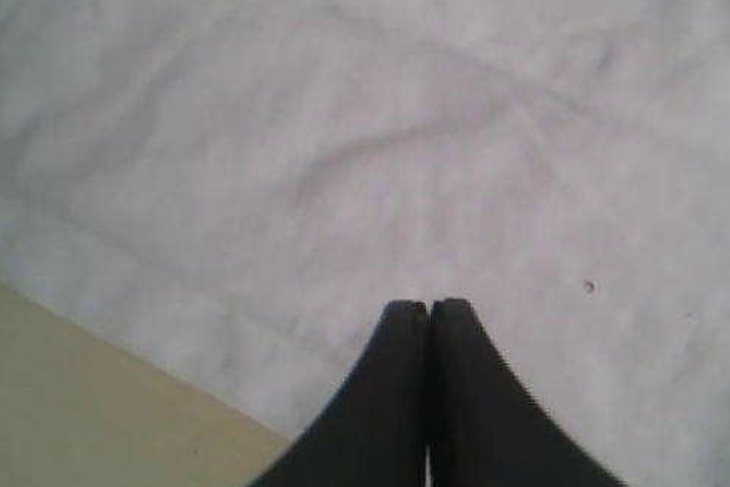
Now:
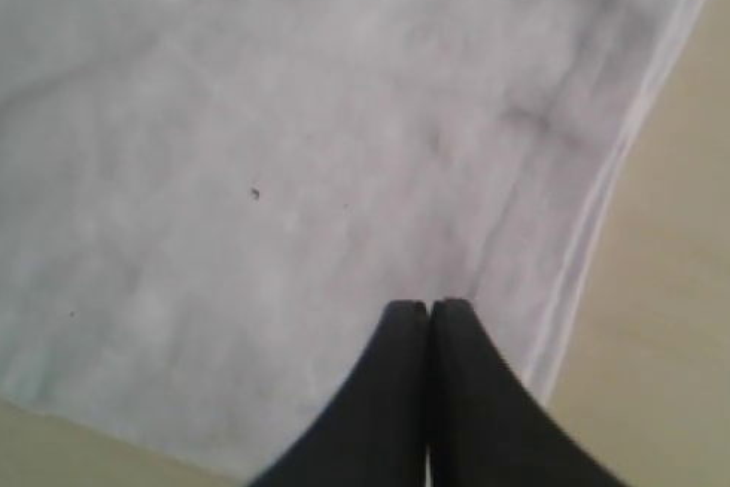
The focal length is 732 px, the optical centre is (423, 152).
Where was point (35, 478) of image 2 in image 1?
[149, 403]
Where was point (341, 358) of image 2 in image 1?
hidden
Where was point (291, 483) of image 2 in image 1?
on the gripper
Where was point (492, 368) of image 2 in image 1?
on the gripper
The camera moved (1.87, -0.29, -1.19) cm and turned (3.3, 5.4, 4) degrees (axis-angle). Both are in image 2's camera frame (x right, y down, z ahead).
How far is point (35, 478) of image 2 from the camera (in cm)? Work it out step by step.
In image 1: (149, 403)
Lens distortion: small
Corrected for the turn = (149, 403) rotated by (-3.3, -5.4, -4) degrees = (81, 485)
Disparity in x = 81 - 35 = 46 px
Pixels from centre = 81 - 423 = -342 px
Depth = (focal length · move right - pixels from centre · move ahead) / disparity = (732 · 1.87 - (-342) · (-1.19)) / 46 = (1368.84 - 406.98) / 46 = 961.86 / 46 = 20.9 cm
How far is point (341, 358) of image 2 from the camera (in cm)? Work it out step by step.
In image 1: hidden, so can't triangulate
Depth ≈ 21.3 cm
